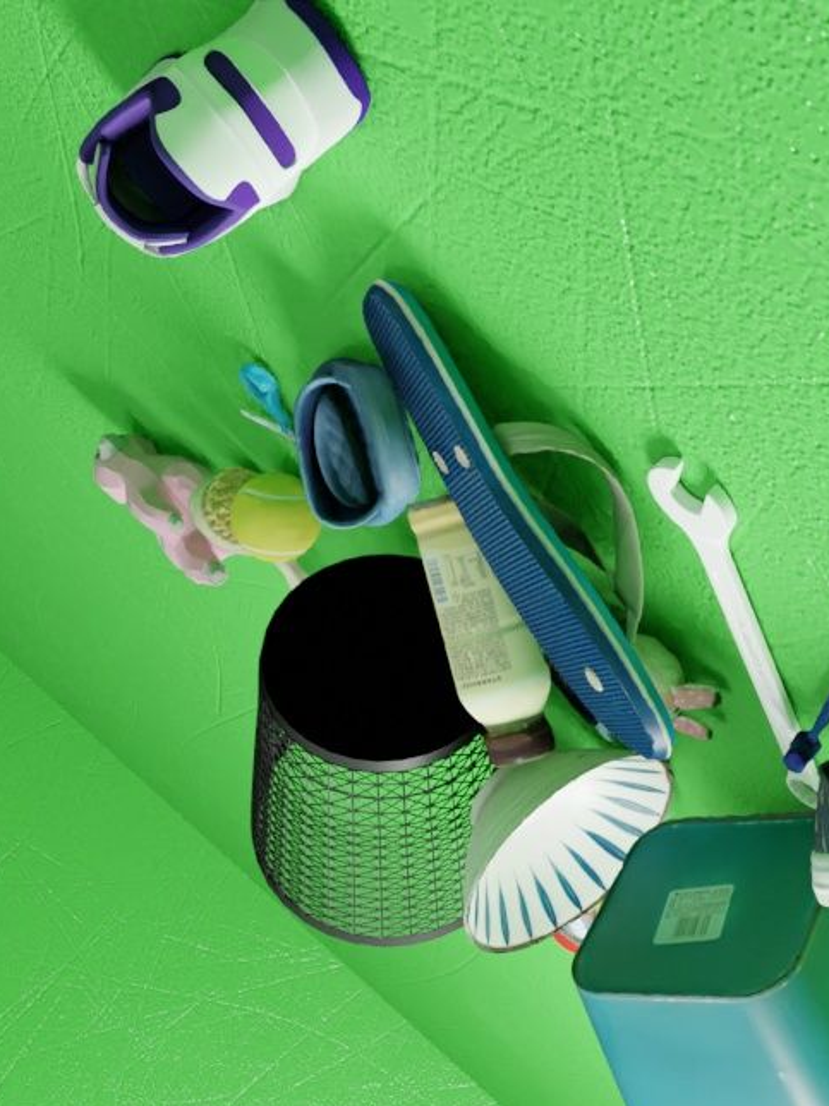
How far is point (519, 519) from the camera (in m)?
0.819
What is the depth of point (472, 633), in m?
0.899
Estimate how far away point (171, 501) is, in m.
1.284
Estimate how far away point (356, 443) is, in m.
0.883
